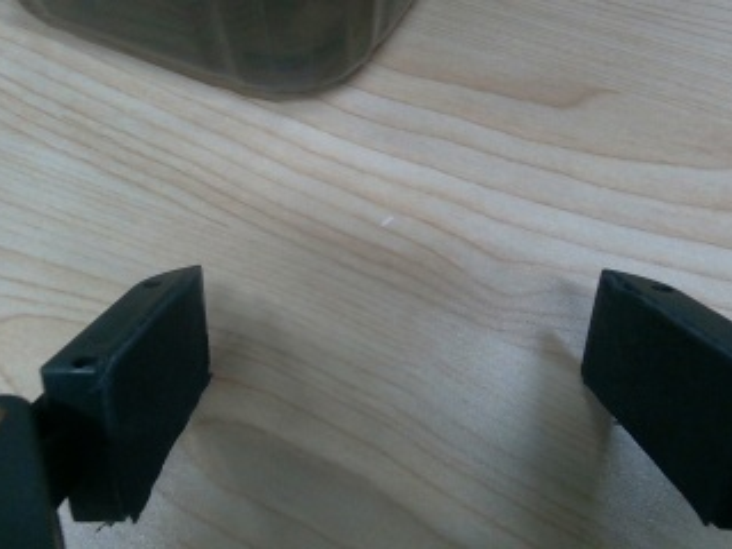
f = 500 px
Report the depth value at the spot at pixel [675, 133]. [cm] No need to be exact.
The distance between the lens and the spot at pixel [675, 133] is 14 centimetres.
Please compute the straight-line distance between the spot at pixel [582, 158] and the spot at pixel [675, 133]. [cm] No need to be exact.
The distance from the spot at pixel [582, 158] to the spot at pixel [675, 133] is 3 centimetres.
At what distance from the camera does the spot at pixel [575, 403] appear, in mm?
Measured from the camera, the spot at pixel [575, 403] is 100 millimetres away.
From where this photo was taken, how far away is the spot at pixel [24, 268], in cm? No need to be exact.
The camera sees the spot at pixel [24, 268] at a depth of 11 centimetres.
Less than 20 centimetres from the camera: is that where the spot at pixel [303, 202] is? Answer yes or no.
Yes
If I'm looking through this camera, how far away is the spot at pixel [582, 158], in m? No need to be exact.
The spot at pixel [582, 158] has a depth from the camera of 0.13 metres.
